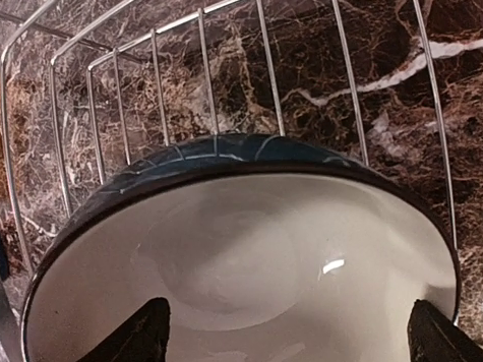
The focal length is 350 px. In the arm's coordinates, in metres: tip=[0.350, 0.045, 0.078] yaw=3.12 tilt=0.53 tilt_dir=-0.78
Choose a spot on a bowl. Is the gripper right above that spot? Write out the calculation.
Bowl: pixel (292, 260)
Spot straight below the gripper: (322, 280)
Gap right in the image ≈ -0.010 m
Gap up in the image ≈ 0.009 m
Image right, in the arm's axes = (cos(yaw), sin(yaw)) = (cos(3.12), sin(3.12)) = (-1.000, 0.022)
Image up, in the arm's axes = (-sin(yaw), cos(yaw)) = (-0.022, -1.000)
Move = gap right * image right + gap up * image up = -0.010 * (-1.000, 0.022) + 0.009 * (-0.022, -1.000) = (0.010, -0.009) m
New position = tip + move = (0.350, 0.045) + (0.010, -0.009) = (0.360, 0.036) m
Length of the move = sqrt(0.010^2 + (-0.009)^2) = 0.013 m
Lined up (within 0.02 m)? 0.013 < 0.02, so yes
